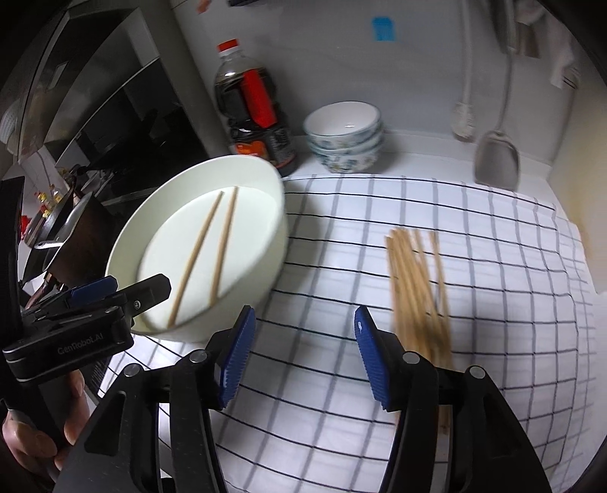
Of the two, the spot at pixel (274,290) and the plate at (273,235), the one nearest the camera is the plate at (273,235).
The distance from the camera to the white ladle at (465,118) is 268 millimetres.
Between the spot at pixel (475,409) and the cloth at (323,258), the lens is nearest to the spot at pixel (475,409).
